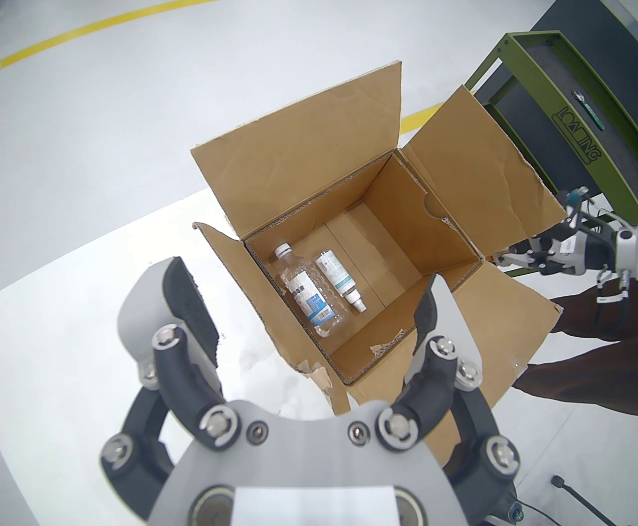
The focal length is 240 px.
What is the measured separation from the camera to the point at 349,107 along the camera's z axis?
0.992 ft

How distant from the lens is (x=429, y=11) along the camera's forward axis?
1.919 metres

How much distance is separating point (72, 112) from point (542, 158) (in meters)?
2.181

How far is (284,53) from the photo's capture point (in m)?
1.427

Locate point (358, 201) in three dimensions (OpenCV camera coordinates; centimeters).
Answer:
(11.1, -14.4, 54.1)

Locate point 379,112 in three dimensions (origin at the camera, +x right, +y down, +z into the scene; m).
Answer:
(0.099, -0.220, 0.336)

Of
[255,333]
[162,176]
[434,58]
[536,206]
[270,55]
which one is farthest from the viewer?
[434,58]

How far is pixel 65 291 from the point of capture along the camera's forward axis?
394mm

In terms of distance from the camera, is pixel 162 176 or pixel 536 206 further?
pixel 162 176

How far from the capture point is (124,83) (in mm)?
1168

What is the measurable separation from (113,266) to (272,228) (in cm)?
32.1

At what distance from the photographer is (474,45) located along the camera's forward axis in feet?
6.302

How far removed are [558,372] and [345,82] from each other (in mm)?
1022

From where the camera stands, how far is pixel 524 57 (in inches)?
21.65

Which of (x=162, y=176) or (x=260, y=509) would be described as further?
(x=162, y=176)

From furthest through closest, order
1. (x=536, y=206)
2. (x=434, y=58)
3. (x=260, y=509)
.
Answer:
(x=434, y=58) > (x=536, y=206) > (x=260, y=509)

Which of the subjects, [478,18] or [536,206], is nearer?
[536,206]

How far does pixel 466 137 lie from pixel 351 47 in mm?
1799

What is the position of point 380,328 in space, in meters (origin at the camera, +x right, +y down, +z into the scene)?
(0.120, 0.108, 0.406)

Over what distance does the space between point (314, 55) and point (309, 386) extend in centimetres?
189.0

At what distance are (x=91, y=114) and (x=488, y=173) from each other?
1663mm

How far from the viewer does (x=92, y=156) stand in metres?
1.045

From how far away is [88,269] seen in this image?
410 millimetres
